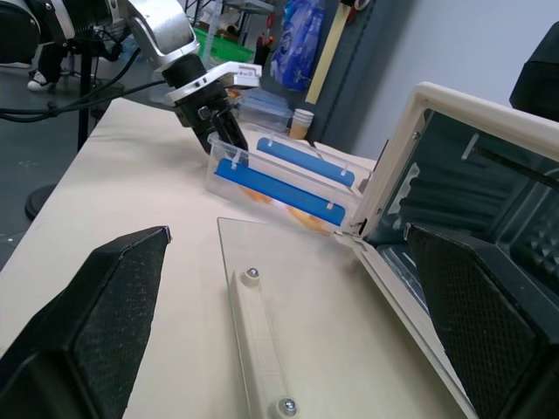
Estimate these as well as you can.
(1) Estimate the camera's range to pixel (x=239, y=402). Measure in millimeters.
Solution: 196 mm
(2) Could you figure out which of pixel (x=81, y=192) and pixel (x=213, y=91) is farther away?
Solution: pixel (x=213, y=91)
(3) the camera and pixel (x=344, y=369) less than 100 mm apart? Answer yes or no.
Solution: no
(4) closer to camera: pixel (x=541, y=138) or pixel (x=142, y=182)?
Solution: pixel (x=541, y=138)
(5) Distance of pixel (x=239, y=402) relative to pixel (x=142, y=182) in millimeters?
Solution: 259 mm
